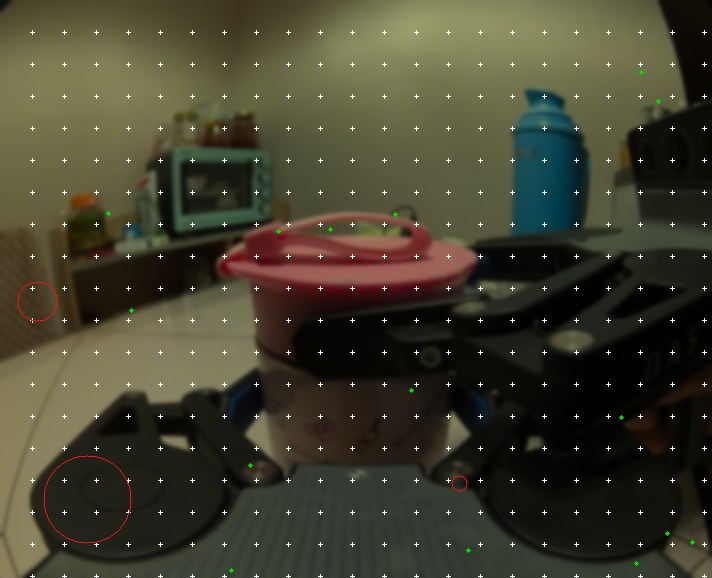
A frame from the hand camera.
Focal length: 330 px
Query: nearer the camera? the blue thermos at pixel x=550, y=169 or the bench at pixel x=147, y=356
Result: the bench
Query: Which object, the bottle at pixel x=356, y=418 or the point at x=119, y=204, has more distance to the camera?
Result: the point at x=119, y=204
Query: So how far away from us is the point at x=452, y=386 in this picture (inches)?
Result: approximately 4.5 inches
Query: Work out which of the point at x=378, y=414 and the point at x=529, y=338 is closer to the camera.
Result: the point at x=529, y=338
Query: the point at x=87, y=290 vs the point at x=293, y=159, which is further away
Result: the point at x=293, y=159
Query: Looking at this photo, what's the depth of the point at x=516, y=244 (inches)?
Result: approximately 5.7 inches
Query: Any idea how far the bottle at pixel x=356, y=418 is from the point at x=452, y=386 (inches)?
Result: approximately 1.5 inches
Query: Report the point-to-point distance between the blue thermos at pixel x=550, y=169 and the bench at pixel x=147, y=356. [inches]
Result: approximately 22.9 inches
